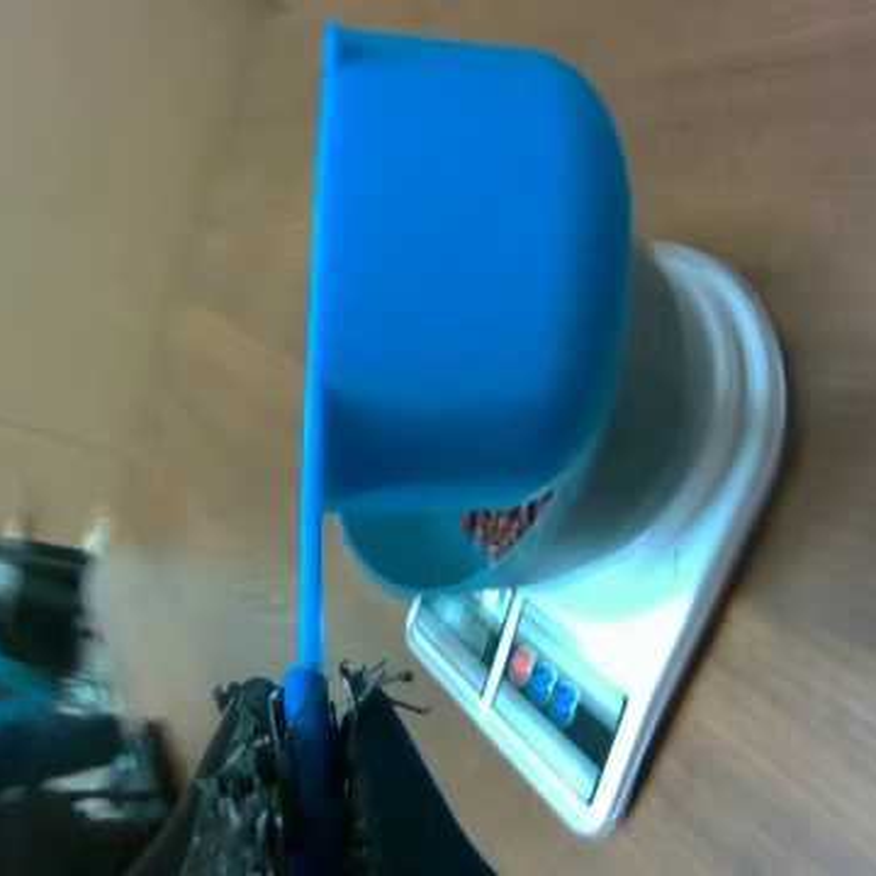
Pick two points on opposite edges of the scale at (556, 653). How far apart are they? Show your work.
Physical size ~ 20.8 cm
Opposite edges: (497, 743), (768, 318)
Size in the image = sqrt((768 - 497)**2 + (743 - 318)**2) = 504 px
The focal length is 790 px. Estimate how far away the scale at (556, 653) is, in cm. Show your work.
Depth = focal length * physical size / size in the image = 790 * 20.8 / 504 = 32.6 cm
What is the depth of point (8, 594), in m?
4.360
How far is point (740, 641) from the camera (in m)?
0.281
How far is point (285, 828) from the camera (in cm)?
6.1
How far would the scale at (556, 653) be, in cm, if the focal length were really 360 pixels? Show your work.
Depth = focal length * physical size / size in the image = 360 * 20.8 / 504 = 14.9 cm
